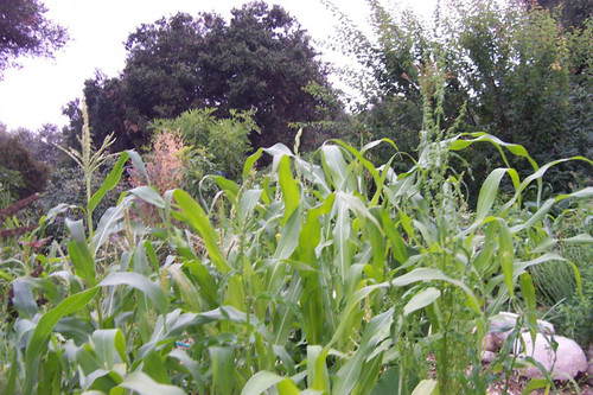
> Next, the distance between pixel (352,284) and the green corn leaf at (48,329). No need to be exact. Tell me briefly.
That's roughly 1.1 m.
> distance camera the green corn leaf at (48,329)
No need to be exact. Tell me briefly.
Roughly 2.5 m.
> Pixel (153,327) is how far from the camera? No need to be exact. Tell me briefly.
I'd say 2.7 m.
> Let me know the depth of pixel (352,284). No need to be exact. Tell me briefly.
That's 2.5 m.
